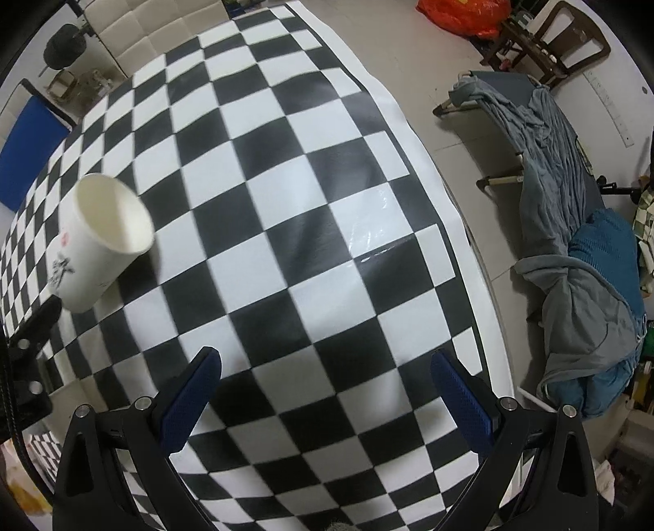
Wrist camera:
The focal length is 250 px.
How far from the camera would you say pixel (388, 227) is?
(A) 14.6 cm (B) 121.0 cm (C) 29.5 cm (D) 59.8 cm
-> (A)
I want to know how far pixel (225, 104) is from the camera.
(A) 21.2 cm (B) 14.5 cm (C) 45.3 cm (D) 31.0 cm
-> (B)
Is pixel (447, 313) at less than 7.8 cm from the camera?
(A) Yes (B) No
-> (B)
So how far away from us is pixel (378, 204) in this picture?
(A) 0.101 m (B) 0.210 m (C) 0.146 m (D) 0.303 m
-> (C)
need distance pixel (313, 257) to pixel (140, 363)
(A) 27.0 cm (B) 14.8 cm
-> (B)
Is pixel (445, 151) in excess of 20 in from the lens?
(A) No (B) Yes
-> (B)
